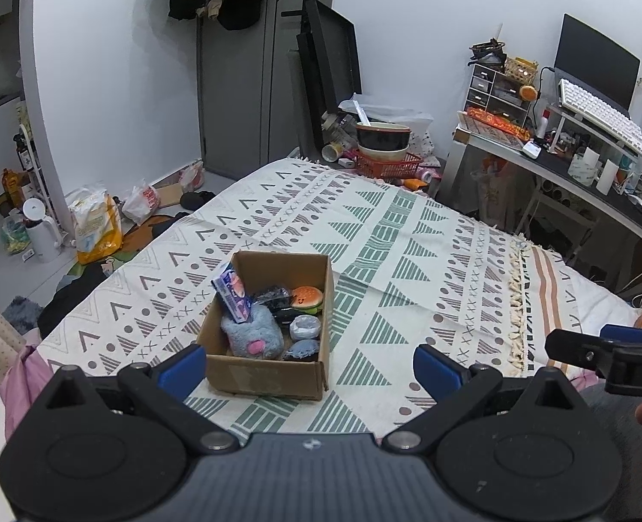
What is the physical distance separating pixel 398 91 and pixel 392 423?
3.746 ft

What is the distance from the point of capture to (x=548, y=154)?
2.350 ft

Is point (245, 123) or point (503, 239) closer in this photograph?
point (503, 239)

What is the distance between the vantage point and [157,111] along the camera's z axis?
1310 millimetres

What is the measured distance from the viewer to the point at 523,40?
722mm

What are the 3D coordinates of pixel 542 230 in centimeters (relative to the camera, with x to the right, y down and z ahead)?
(88.4, -12.8, 104.8)

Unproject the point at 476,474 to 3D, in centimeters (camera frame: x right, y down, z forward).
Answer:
(3.0, 4.0, 4.5)

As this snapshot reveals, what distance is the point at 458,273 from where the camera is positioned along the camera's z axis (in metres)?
0.602

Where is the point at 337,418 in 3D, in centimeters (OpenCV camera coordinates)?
(2.1, 19.6, 36.5)

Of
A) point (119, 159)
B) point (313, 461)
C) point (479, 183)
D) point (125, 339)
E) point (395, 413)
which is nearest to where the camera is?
point (313, 461)

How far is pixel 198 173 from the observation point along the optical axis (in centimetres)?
162.3

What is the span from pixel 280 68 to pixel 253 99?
22.8 cm

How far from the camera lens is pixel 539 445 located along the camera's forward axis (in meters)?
0.048

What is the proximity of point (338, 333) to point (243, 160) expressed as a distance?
1407 millimetres

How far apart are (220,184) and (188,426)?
175.5 cm

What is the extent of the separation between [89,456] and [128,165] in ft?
5.232

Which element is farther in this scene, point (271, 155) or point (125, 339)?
point (271, 155)

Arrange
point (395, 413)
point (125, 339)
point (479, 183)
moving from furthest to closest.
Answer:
point (479, 183) → point (125, 339) → point (395, 413)

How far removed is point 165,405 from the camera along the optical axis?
0.222ft

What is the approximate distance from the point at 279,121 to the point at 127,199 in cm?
81.6

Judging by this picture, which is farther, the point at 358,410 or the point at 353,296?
the point at 353,296

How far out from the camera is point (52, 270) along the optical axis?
1.041 meters

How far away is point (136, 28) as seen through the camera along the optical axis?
948 mm
